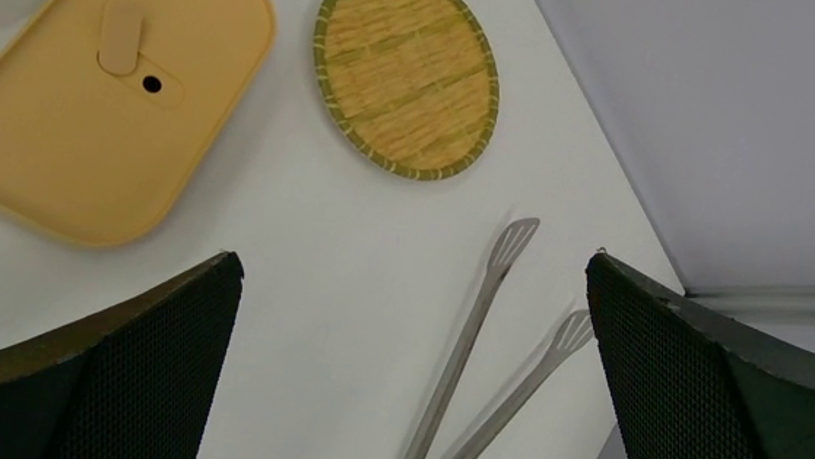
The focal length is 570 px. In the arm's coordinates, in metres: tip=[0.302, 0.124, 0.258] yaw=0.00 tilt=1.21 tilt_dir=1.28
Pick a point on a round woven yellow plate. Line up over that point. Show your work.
Round woven yellow plate: at (403, 56)
Where the gripper would land: (160, 290)
Offset right in the picture ≈ 0.163 m
Offset up in the picture ≈ 0.192 m
Picture right, in the arm's axes = (cos(yaw), sin(yaw)) = (cos(0.00), sin(0.00)) = (1.000, 0.000)
Picture up, in the arm's axes = (-sin(yaw), cos(yaw)) = (0.000, 1.000)
Move = offset right × picture right + offset up × picture up = 0.163 × (1.000, 0.000) + 0.192 × (0.000, 1.000) = (0.163, 0.192) m
New position = tip + move = (0.302, 0.124) + (0.163, 0.192) = (0.465, 0.316) m
Distance to move = √(0.163² + 0.192²) = 0.252 m
Lined up before moving (within 0.02 m)? 0.252 ≥ 0.02, so no
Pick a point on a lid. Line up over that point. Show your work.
Lid: at (85, 129)
Where the gripper would land: (160, 290)
Offset right in the picture ≈ -0.055 m
Offset up in the picture ≈ 0.075 m
Picture right, in the arm's axes = (cos(yaw), sin(yaw)) = (cos(0.00), sin(0.00)) = (1.000, 0.000)
Picture up, in the arm's axes = (-sin(yaw), cos(yaw)) = (0.000, 1.000)
Move = offset right × picture right + offset up × picture up = -0.055 × (1.000, 0.000) + 0.075 × (0.000, 1.000) = (-0.055, 0.075) m
New position = tip + move = (0.302, 0.124) + (-0.055, 0.075) = (0.247, 0.199) m
Distance to move = √((-0.055)² + 0.075²) = 0.093 m
Lined up before moving (within 0.02 m)? 0.093 ≥ 0.02, so no
